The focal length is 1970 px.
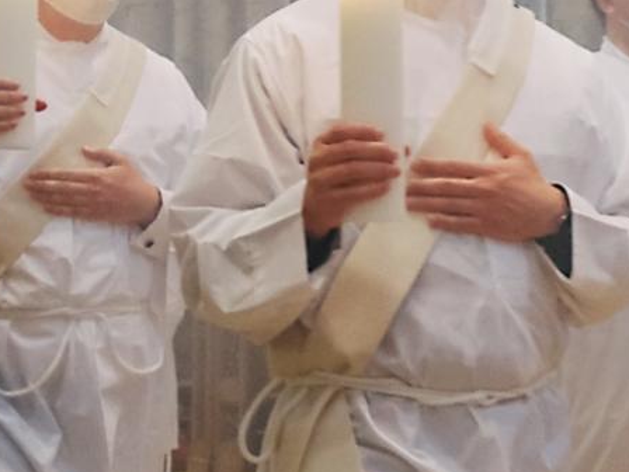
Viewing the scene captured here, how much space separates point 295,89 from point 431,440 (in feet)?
1.93

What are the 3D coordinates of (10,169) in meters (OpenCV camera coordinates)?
(-0.56, -0.12, 3.75)

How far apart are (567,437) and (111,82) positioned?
1422mm

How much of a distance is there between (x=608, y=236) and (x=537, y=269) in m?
0.12

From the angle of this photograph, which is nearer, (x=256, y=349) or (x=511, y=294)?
(x=511, y=294)

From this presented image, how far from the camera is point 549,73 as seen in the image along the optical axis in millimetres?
3026

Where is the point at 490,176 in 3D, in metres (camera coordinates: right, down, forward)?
(0.25, -0.08, 2.74)

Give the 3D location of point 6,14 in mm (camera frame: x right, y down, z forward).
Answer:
(-475, -343, 3149)

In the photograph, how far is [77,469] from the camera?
371cm

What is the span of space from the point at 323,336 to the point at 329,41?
50 centimetres

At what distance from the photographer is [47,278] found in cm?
373

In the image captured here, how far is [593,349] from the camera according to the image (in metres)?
4.83

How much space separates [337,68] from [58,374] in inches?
38.4

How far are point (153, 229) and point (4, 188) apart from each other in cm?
29

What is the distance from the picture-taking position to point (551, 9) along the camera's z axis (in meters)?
10.9

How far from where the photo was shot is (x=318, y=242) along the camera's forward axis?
2.76m

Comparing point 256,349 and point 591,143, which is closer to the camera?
point 591,143

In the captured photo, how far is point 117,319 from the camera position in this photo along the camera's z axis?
3826 mm

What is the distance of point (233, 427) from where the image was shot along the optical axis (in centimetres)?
1068

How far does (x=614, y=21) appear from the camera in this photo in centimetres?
502

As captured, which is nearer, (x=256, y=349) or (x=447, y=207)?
(x=447, y=207)
